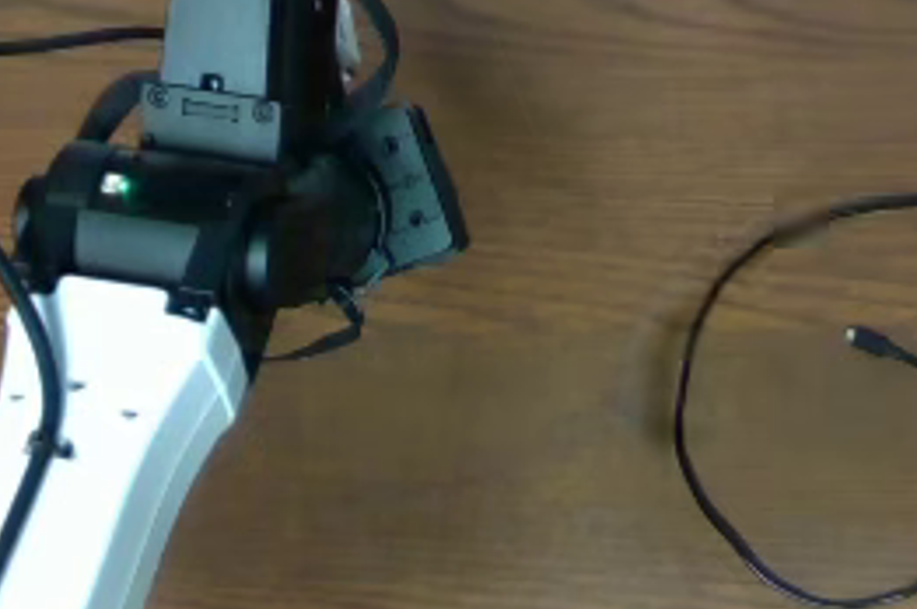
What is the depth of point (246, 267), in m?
0.518
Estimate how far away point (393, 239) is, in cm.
68.1
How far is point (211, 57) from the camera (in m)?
0.554
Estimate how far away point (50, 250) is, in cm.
49.9
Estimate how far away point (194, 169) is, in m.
0.516
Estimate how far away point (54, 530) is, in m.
0.453
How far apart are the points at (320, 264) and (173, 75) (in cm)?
9.6
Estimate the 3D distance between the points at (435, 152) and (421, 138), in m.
0.027
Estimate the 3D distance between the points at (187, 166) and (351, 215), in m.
0.124
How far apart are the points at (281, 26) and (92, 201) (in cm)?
10.1
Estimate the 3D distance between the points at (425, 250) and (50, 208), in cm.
19.8
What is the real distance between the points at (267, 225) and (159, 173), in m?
0.038
